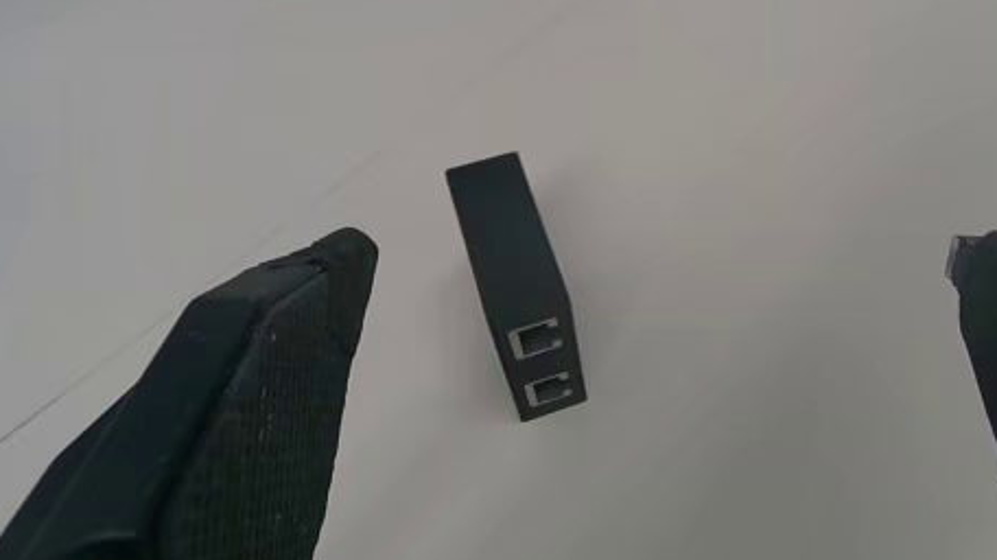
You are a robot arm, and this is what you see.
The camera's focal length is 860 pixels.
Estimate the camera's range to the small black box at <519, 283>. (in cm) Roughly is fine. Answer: around 18 centimeters
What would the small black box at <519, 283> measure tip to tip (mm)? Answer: around 60 millimeters
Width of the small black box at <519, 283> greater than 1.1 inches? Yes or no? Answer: no
